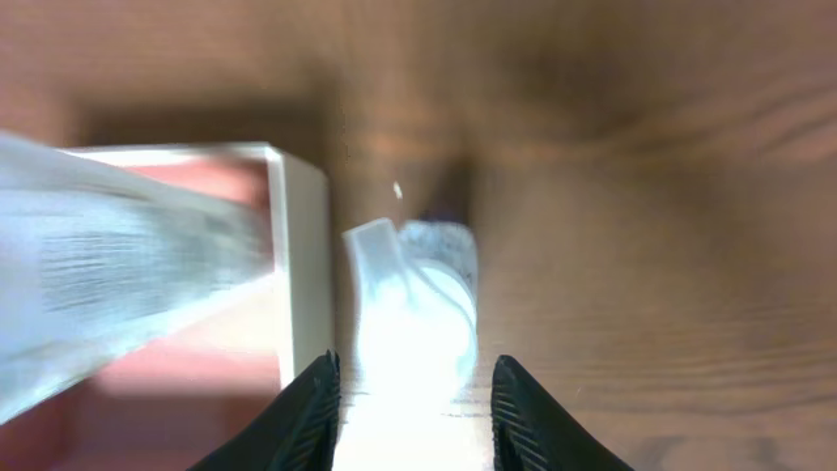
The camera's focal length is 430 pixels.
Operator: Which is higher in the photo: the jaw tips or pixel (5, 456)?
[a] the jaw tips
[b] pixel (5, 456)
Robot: [a]
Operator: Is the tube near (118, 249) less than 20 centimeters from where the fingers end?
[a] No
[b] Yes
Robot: [b]
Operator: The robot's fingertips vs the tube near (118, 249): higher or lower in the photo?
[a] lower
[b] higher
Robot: [a]
